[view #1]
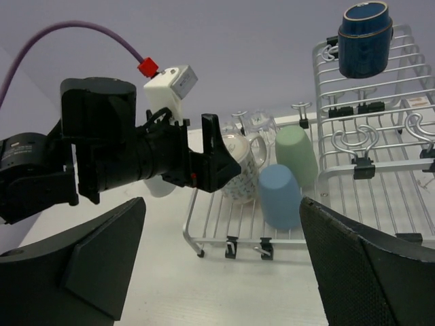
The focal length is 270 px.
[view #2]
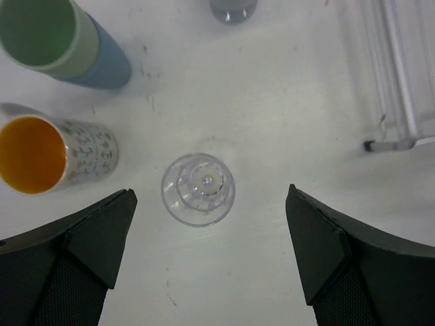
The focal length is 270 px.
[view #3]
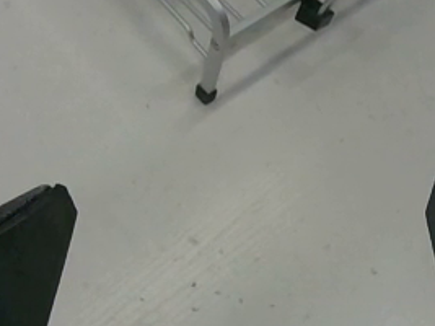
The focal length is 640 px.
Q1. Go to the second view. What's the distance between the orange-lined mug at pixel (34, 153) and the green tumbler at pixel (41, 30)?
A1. ~13.1 cm

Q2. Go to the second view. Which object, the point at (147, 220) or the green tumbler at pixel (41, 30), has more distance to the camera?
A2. The point at (147, 220) is further away.

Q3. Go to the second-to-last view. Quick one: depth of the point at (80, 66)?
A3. Its depth is about 26.1 cm.

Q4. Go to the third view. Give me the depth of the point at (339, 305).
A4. Maybe 42.1 cm.

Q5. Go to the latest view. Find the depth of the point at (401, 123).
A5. About 49.1 cm.

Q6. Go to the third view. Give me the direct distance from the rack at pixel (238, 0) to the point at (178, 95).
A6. roughly 10.5 cm

